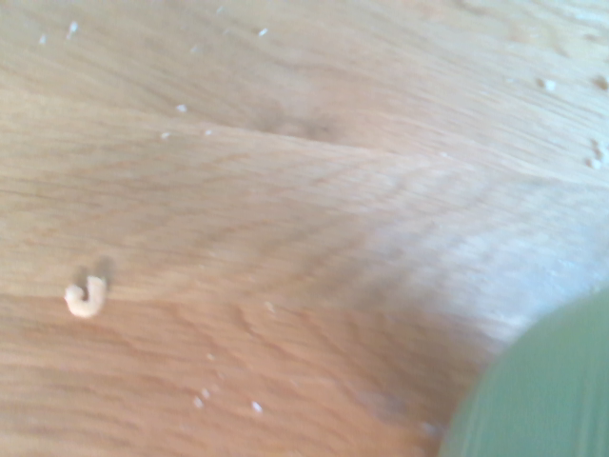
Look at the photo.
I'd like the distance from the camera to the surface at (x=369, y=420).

163 millimeters.

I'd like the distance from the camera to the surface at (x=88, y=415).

137 millimeters.

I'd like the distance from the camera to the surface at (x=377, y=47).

187 millimeters.

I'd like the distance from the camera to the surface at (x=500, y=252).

192 millimeters.

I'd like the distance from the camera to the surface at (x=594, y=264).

207 millimeters.

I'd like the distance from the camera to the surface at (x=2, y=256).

135 millimeters.

